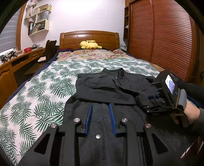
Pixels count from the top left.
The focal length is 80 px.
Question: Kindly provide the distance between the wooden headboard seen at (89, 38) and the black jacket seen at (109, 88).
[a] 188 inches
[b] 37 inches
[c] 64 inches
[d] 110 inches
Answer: [c] 64 inches

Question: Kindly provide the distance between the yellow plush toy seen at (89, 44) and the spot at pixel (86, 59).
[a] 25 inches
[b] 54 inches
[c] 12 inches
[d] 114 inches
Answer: [a] 25 inches

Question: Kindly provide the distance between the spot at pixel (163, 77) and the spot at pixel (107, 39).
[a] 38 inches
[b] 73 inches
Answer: [b] 73 inches

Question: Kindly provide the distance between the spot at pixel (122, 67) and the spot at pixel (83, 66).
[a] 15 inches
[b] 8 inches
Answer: [a] 15 inches

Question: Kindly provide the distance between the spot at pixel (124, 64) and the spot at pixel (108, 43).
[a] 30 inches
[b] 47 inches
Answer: [b] 47 inches

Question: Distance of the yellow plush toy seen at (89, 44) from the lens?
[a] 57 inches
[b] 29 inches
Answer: [a] 57 inches

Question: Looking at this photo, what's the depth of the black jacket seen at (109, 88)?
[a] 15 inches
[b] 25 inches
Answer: [a] 15 inches

